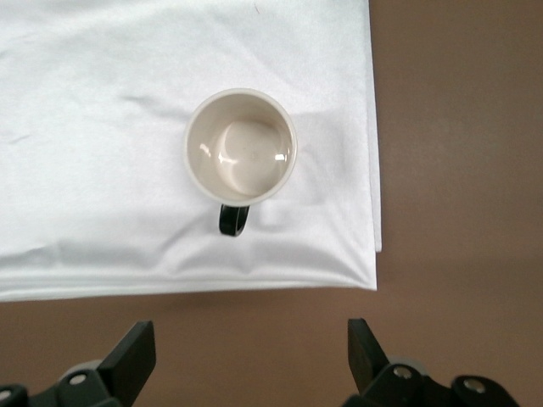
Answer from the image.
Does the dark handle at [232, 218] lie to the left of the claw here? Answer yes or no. yes
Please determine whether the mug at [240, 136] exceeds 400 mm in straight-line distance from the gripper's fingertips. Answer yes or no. no
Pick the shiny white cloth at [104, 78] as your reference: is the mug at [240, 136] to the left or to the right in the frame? right
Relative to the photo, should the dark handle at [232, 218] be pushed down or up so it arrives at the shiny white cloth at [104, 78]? up
